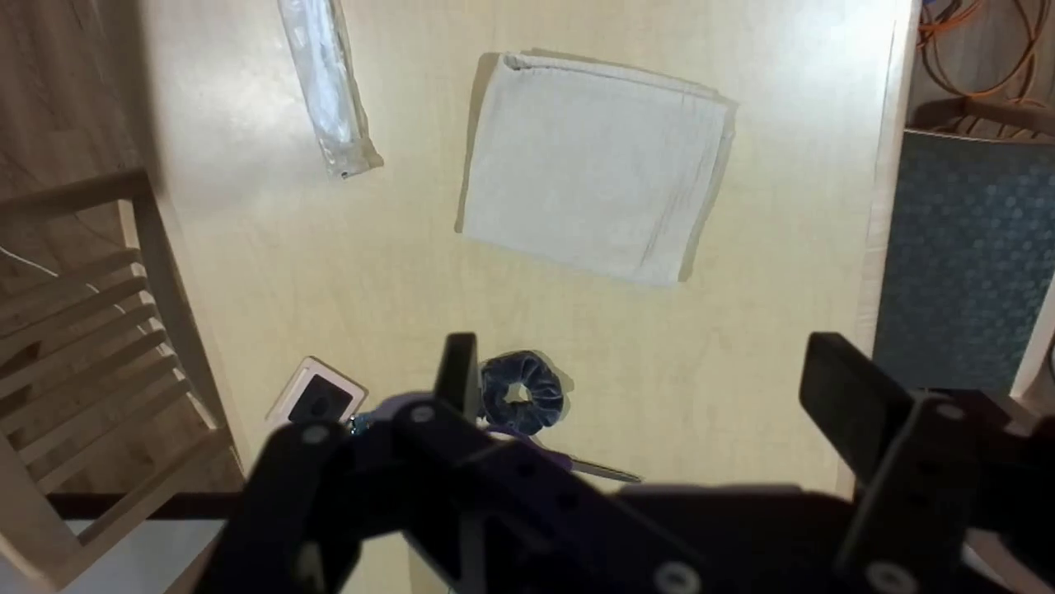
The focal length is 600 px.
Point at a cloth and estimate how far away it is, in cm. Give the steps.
Pixel: (596, 168)
Endpoints: (465, 134), (716, 195)
Size in the image = sqrt((716 - 465)**2 + (195 - 134)**2) = 258 px
True size ~ 24.8 cm
Distance from the camera = focal length * true size / size in the image = 600 * 24.8 / 258 = 57.7 cm
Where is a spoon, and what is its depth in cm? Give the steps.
Pixel: (323, 82)
Endpoints: (302, 91), (354, 77)
Size in the image = sqrt((354 - 302)**2 + (91 - 77)**2) = 54 px
True size ~ 5.2 cm
Distance from the camera = focal length * true size / size in the image = 600 * 5.2 / 54 = 57.8 cm
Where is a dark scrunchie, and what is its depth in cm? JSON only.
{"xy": [521, 393], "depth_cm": 69.4}
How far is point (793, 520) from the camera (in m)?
0.091
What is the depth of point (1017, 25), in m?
1.164
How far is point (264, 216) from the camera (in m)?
0.642
